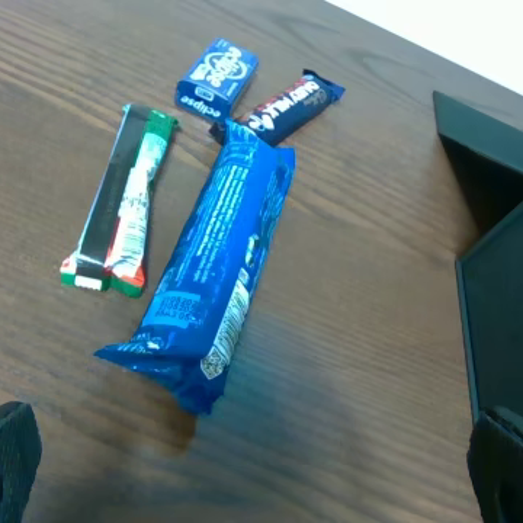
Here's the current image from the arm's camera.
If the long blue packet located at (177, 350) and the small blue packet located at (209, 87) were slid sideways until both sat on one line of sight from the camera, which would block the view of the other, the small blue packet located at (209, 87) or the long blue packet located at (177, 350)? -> the long blue packet
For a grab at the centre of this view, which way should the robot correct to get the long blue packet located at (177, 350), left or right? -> left
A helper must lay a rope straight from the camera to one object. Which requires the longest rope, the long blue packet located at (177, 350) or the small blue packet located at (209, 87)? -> the small blue packet
